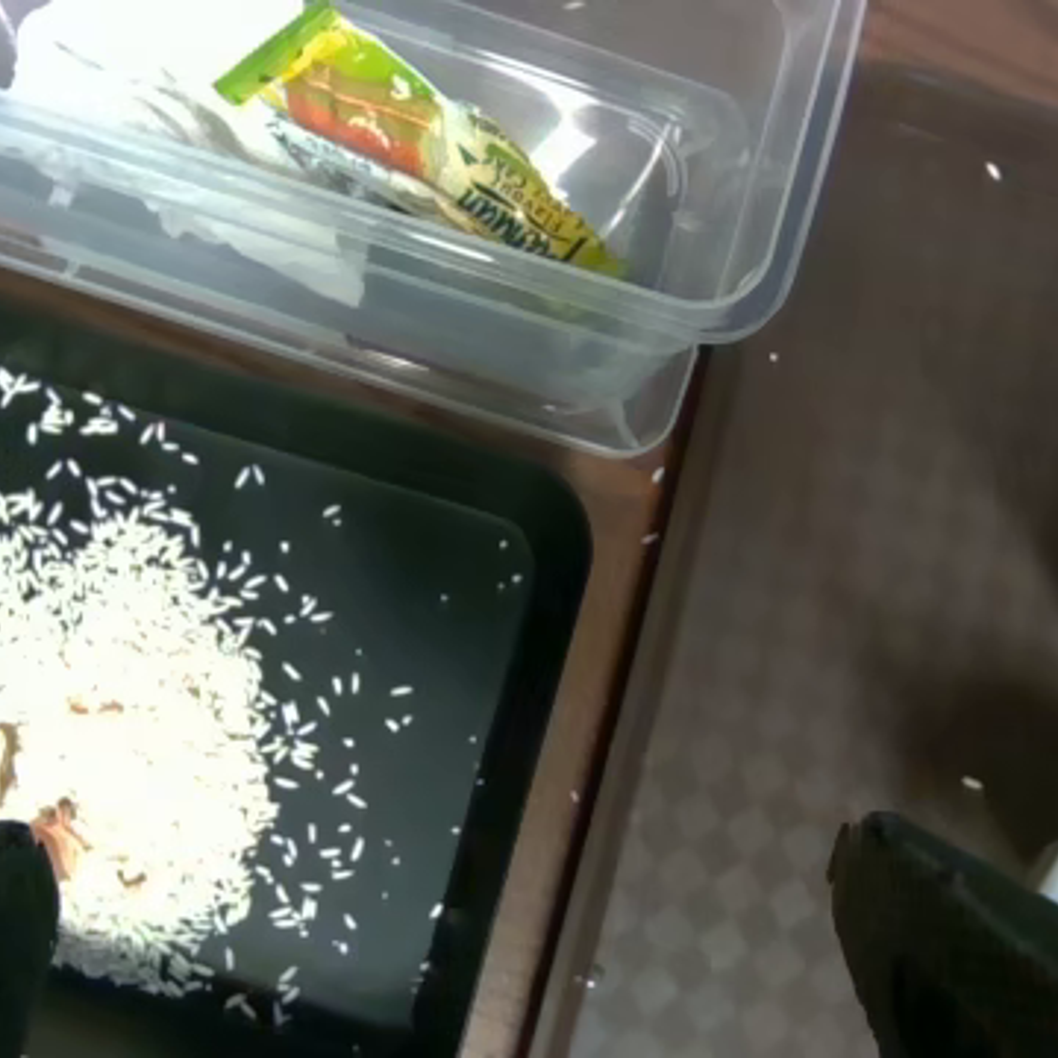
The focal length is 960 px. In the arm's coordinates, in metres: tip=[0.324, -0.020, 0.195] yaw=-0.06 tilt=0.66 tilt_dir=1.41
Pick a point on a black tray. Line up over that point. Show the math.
Black tray: pixel (459, 527)
Where the gripper would land: (377, 772)
Offset right in the image: about 0.024 m
Offset up in the image: about 0.077 m
Image right, in the arm's axes = (cos(yaw), sin(yaw)) = (cos(-0.06), sin(-0.06)) = (0.998, -0.060)
Image up, in the arm's axes = (-sin(yaw), cos(yaw)) = (0.060, 0.998)
Move = offset right * image right + offset up * image up = 0.024 * (0.998, -0.060) + 0.077 * (0.060, 0.998) = (0.029, 0.075) m
New position = tip + move = (0.324, -0.020) + (0.029, 0.075) = (0.353, 0.055) m
Distance to move = sqrt(0.029^2 + 0.075^2) = 0.080 m
Lined up before the move (within 0.02 m)? 0.080 >= 0.02, so no
